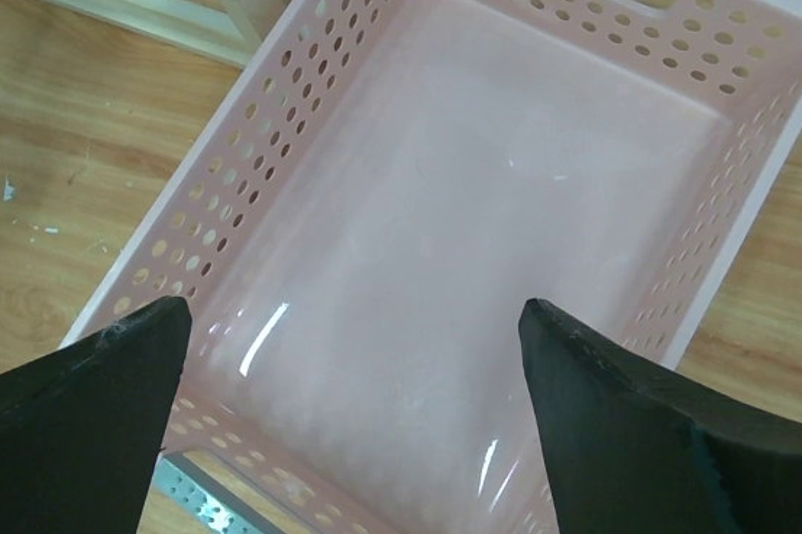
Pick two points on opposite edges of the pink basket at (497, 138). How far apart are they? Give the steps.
True span ≈ 20.7 cm
Opposite edges: (228, 98), (684, 348)
Span in pixels = √((684 - 228)² + (348 - 98)²) = 520 px
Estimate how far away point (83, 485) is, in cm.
9.7
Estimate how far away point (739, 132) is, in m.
0.30
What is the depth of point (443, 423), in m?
0.31
